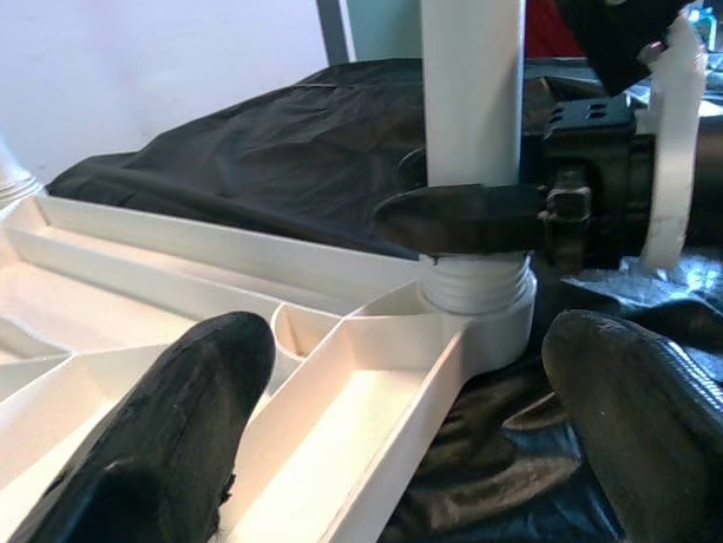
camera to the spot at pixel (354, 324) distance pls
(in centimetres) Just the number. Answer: 20.5
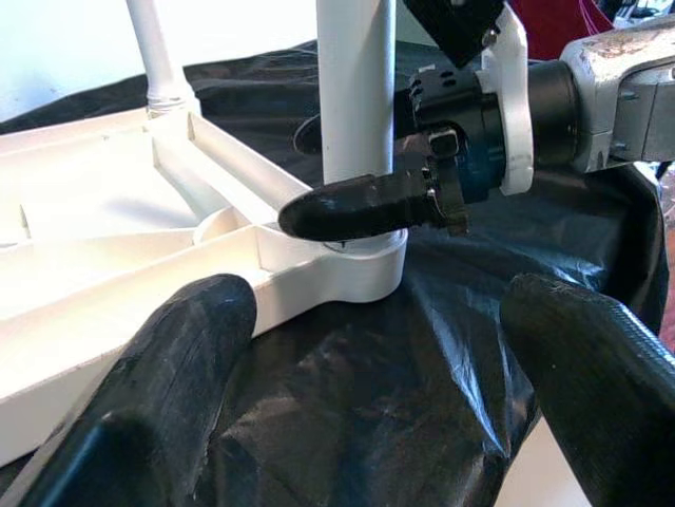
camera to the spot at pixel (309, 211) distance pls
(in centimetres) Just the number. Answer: 19.7
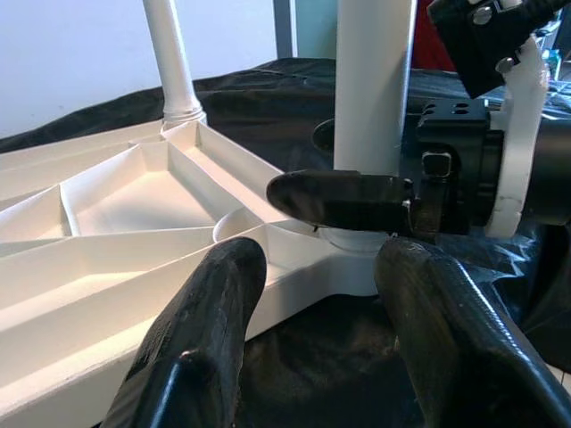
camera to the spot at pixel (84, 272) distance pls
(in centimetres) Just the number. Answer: 21.1
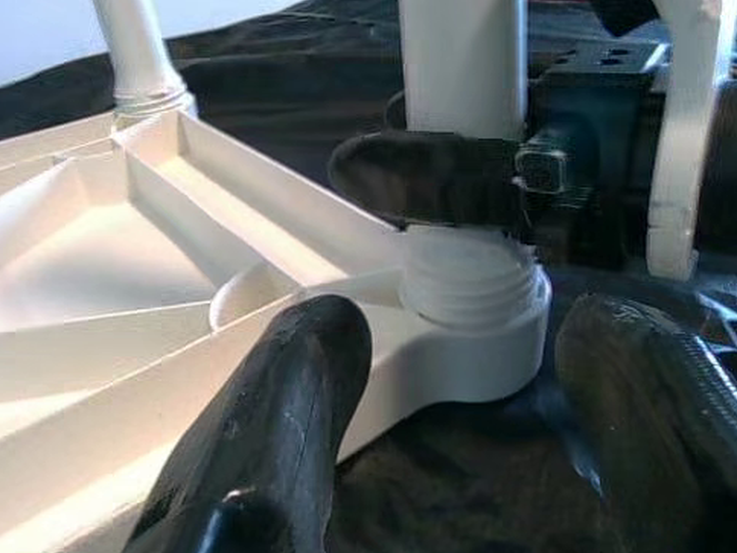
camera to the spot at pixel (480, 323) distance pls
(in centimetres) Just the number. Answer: 19.0
